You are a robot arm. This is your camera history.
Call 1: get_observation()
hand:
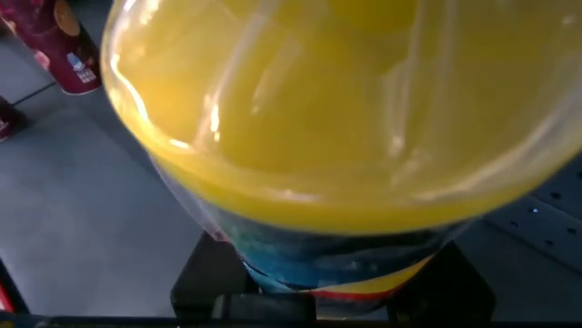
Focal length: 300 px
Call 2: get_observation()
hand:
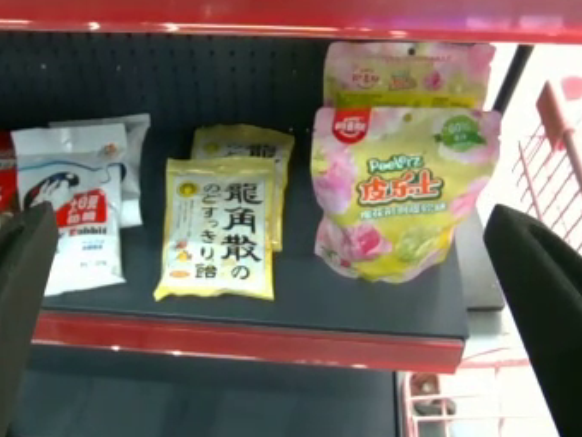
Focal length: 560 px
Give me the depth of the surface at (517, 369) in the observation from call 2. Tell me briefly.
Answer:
Estimated at 41.4 inches.
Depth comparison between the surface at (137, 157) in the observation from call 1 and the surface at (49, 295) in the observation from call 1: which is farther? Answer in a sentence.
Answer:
The surface at (137, 157) in the observation from call 1 is further.
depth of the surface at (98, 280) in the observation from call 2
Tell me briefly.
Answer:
Estimated at 24.2 inches.
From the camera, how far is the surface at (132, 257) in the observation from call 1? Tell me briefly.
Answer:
Roughly 9.8 inches.
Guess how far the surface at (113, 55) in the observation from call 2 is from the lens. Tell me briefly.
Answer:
26.9 inches.
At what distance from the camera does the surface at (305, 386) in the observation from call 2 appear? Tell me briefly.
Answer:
Approximately 38.4 inches.
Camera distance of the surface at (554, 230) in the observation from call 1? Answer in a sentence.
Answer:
That's 8.5 inches.
